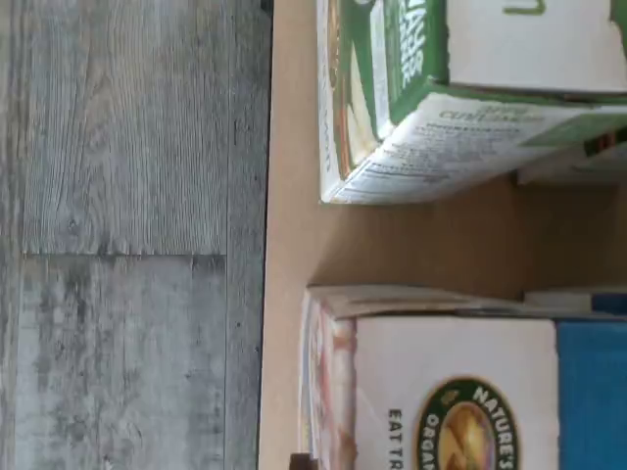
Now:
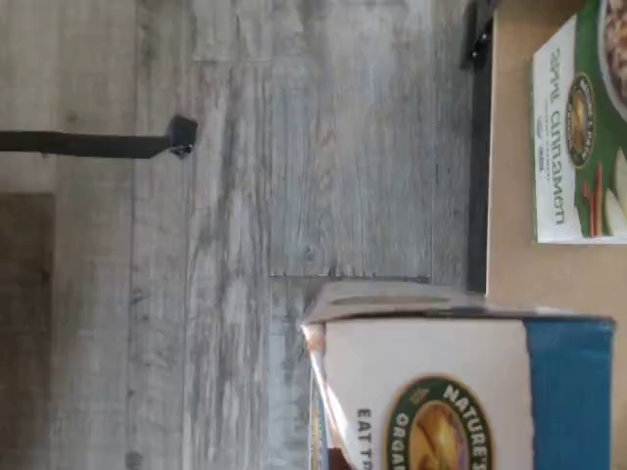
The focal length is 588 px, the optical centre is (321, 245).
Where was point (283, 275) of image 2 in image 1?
[39, 253]
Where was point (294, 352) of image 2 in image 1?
[50, 350]
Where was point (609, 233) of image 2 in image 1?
[352, 163]
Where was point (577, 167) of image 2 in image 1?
[333, 89]
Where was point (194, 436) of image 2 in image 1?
out of view
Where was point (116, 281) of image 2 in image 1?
out of view
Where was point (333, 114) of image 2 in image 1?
[109, 56]
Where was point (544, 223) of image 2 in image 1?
[322, 176]
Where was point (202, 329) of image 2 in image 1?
out of view
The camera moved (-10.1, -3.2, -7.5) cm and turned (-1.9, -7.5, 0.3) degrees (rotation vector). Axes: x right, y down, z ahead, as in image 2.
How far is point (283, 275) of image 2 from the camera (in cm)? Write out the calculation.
Match in image 1: (39, 253)
Lens distortion: small
With the camera's turn undone = (39, 253) rotated by (1.9, 7.5, -0.3) degrees = (129, 235)
Parallax in x = 129 - 283 = -154 px
Pixels from centre = 129 - 321 = -192 px
Depth = (focal length × move right - pixels from centre × move ahead) / parallax = (588 × (-10.1) - (-192) × (-7.5)) / (-154) = (-5938.8 - 1440) / (-154) = -7378.8 / (-154) = 47.9 cm
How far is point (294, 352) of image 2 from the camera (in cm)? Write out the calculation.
Match in image 1: (50, 350)
Lens distortion: small
With the camera's turn undone = (50, 350) rotated by (1.9, 7.5, -0.3) degrees = (140, 326)
Parallax in x = 140 - 294 = -154 px
Pixels from centre = 140 - 321 = -181 px
Depth = (focal length × move right - pixels from centre × move ahead) / parallax = (588 × (-10.1) - (-181) × (-7.5)) / (-154) = (-5938.8 - 1357.5) / (-154) = -7296.3 / (-154) = 47.4 cm
